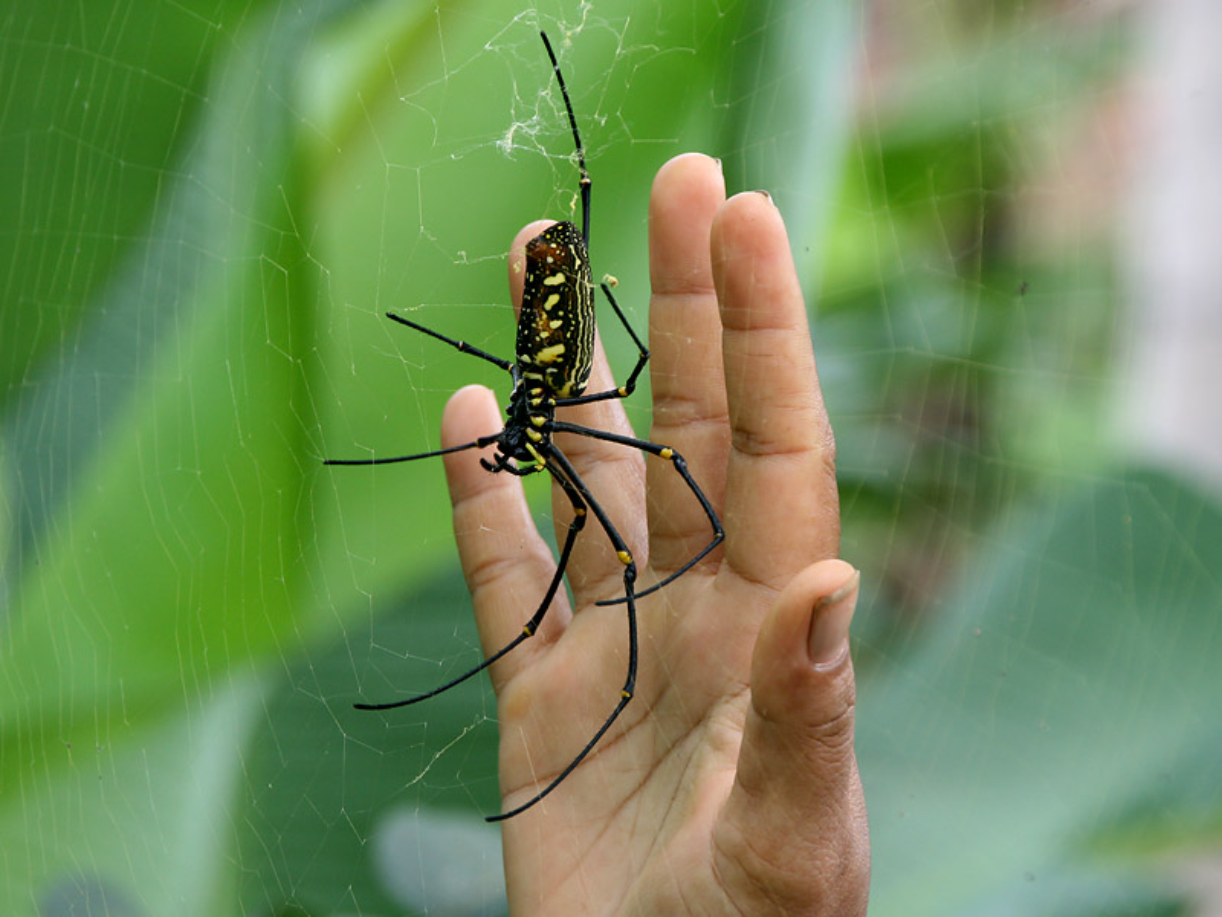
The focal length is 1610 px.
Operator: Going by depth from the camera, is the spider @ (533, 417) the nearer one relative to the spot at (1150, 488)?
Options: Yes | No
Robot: Yes
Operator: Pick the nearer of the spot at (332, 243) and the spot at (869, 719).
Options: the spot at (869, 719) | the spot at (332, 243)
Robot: the spot at (332, 243)
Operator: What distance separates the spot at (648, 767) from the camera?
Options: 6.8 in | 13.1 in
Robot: 13.1 in
